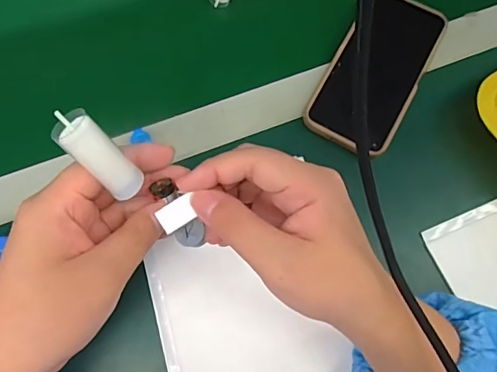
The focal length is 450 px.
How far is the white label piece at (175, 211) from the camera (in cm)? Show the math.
Endpoints: (154, 216), (192, 192)
Actual size: about 2.7 cm
Apparent size = sqrt((192 - 154)^2 + (216 - 192)^2) = 45 px
Depth = focal length * actual size / apparent size = 450 * 2.7 / 45 = 27.0 cm
